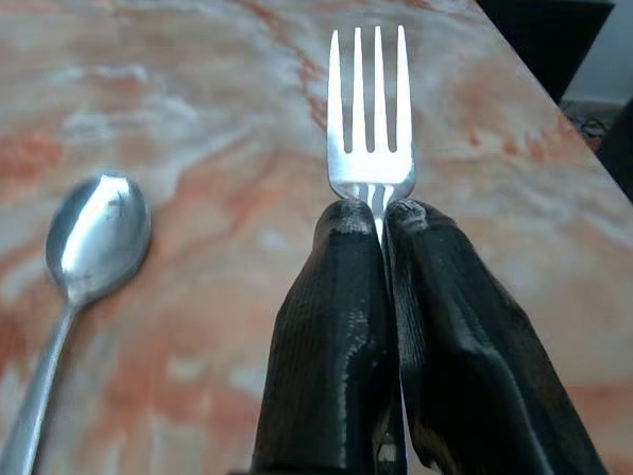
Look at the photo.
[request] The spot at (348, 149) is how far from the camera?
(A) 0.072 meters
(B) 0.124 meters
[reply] (B)
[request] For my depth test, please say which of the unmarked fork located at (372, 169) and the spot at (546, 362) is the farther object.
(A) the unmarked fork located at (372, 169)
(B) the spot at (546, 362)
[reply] (A)
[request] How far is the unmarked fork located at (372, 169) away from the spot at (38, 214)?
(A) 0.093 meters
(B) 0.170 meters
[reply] (B)
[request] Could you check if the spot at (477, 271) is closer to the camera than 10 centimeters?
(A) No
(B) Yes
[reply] (B)
